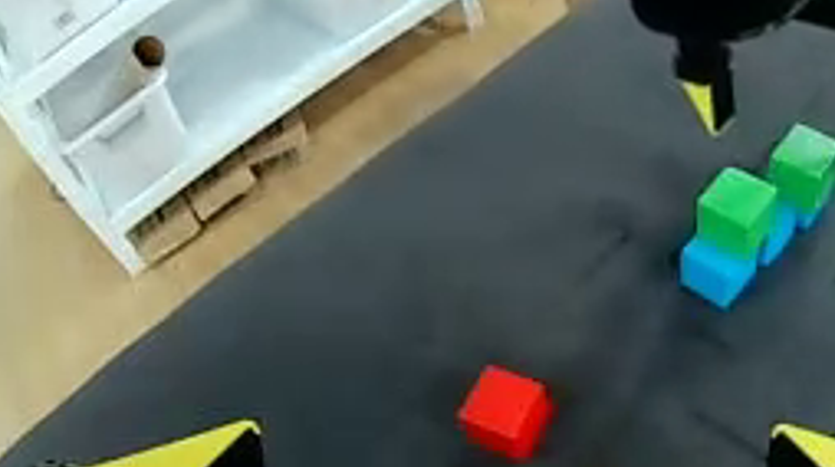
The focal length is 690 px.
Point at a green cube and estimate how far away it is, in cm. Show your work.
Pixel: (738, 202)
Edge pixels: (718, 248), (755, 174)
Span in pixels = sqrt((755 - 718)^2 + (248 - 174)^2) = 83 px
Actual span ≈ 4.1 cm
Depth = focal length * actual span / span in pixels = 690 * 4.1 / 83 = 34.1 cm
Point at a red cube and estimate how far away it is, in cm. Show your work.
Pixel: (504, 412)
Edge pixels: (467, 395), (543, 429)
Span in pixels = sqrt((543 - 467)^2 + (429 - 395)^2) = 83 px
Actual span ≈ 3.8 cm
Depth = focal length * actual span / span in pixels = 690 * 3.8 / 83 = 31.6 cm
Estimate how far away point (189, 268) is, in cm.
148.9
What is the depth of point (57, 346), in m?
1.39
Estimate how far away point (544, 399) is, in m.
0.32
